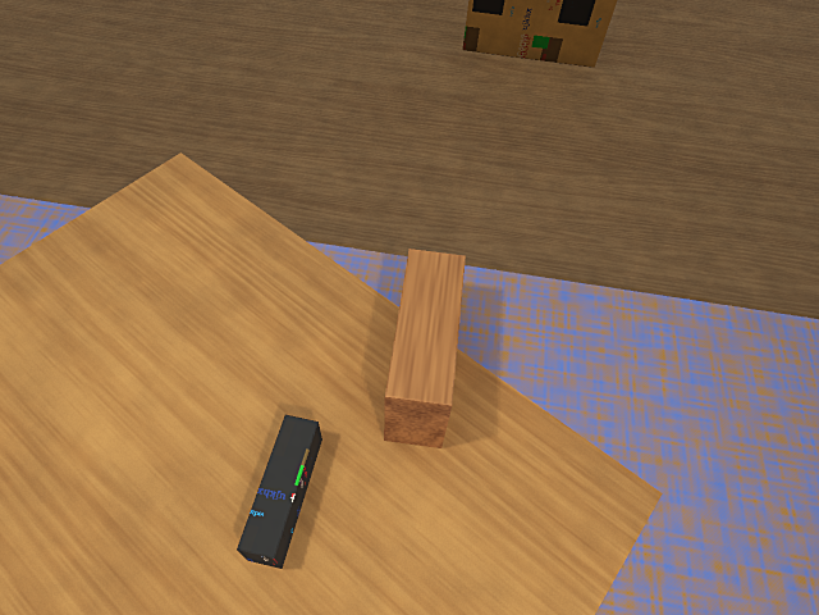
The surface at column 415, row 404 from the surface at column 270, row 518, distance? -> 0.109 m
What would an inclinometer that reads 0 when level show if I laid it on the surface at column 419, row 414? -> 90°
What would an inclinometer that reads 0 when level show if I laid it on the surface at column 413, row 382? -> 0°
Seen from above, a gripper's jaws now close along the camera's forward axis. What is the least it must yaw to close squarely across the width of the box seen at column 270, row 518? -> 78°
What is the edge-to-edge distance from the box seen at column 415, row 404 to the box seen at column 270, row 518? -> 0.043 m
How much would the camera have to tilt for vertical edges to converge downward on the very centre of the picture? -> 34°
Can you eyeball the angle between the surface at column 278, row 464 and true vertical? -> 90°
